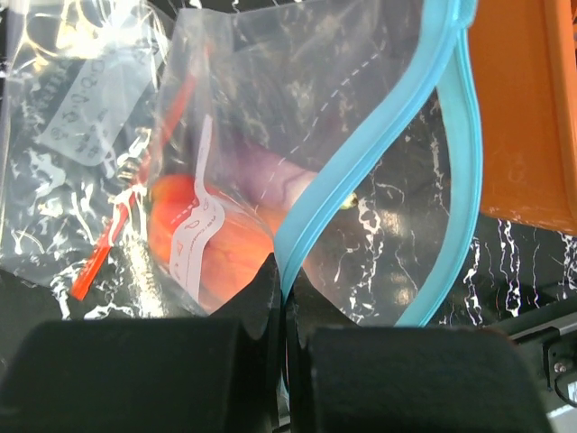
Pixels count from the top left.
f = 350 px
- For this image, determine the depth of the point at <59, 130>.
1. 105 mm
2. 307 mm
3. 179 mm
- 2
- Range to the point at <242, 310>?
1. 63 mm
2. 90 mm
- 2
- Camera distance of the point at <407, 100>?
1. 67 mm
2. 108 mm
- 2
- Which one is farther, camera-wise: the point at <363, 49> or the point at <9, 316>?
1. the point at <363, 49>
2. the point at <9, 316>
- 1
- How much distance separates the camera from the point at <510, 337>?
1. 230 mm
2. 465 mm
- 2
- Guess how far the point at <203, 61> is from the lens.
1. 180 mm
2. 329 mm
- 2
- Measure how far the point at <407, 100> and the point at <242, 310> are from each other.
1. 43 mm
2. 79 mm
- 2
